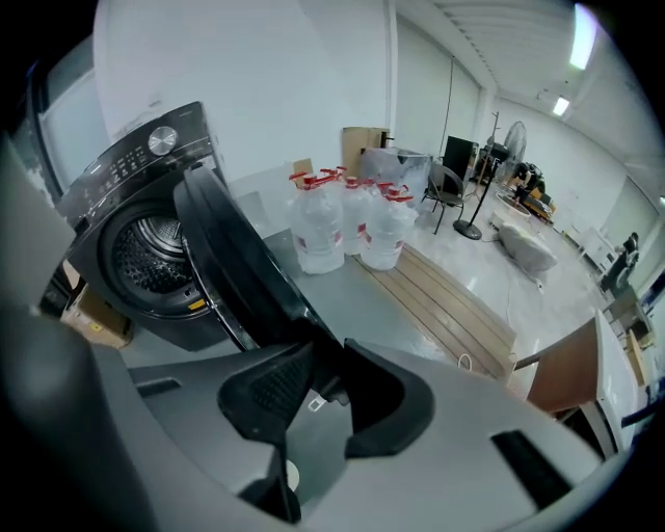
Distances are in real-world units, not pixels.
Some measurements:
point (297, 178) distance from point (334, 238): 35.3 cm
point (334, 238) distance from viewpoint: 78.9 cm
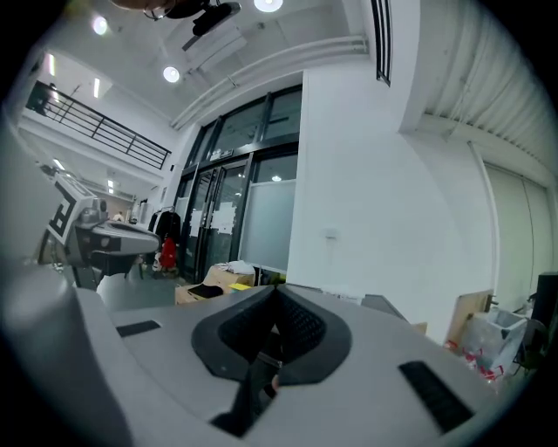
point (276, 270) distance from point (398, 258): 131.1 cm
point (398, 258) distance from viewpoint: 84.0 cm
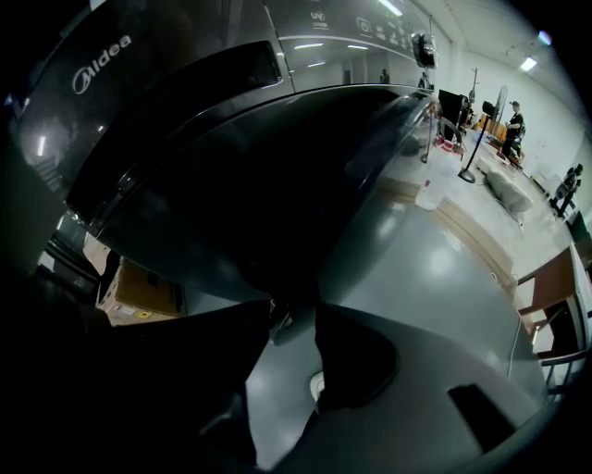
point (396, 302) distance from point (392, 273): 14.4 cm
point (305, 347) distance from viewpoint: 50.9 cm
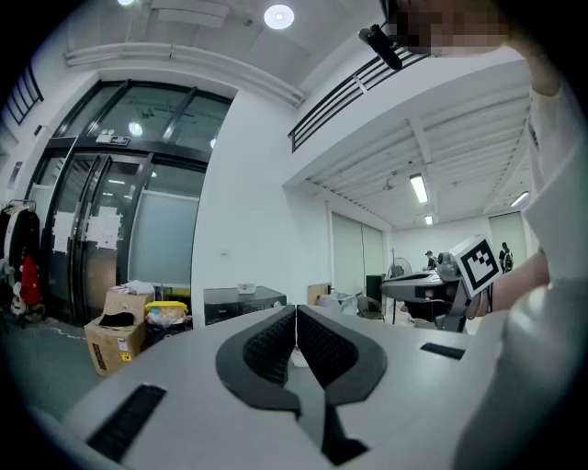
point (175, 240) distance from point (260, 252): 117.1 cm
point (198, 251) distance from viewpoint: 140.8 cm
